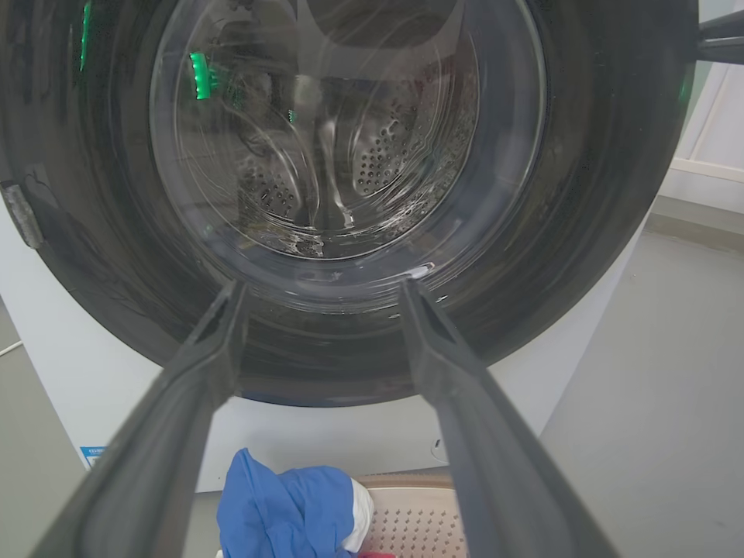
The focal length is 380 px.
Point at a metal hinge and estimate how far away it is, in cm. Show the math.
Location: (20, 213)
Endpoints: (7, 181), (38, 250)
Span in pixels = sqrt((38 - 7)^2 + (250 - 181)^2) = 76 px
Real span ≈ 4.9 cm
Distance from the camera = focal length * real span / span in pixels = 380 * 4.9 / 76 = 24.5 cm
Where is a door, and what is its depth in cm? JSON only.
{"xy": [322, 285], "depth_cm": 38.3}
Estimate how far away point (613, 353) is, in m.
0.81
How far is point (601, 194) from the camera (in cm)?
30.7
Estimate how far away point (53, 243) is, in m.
0.27
